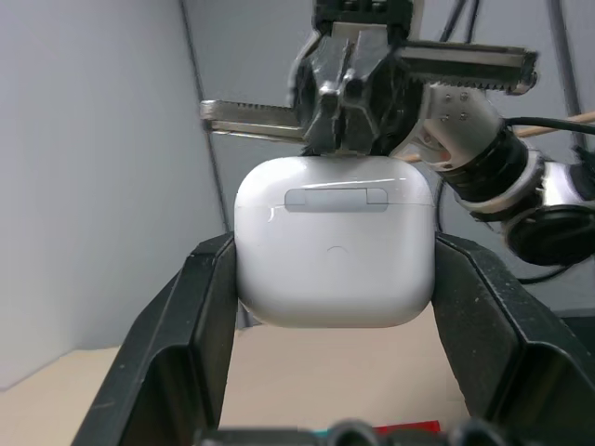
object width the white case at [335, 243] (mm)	50
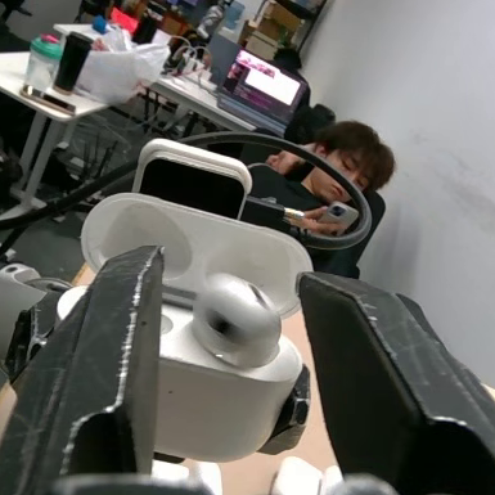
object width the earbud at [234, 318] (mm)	28
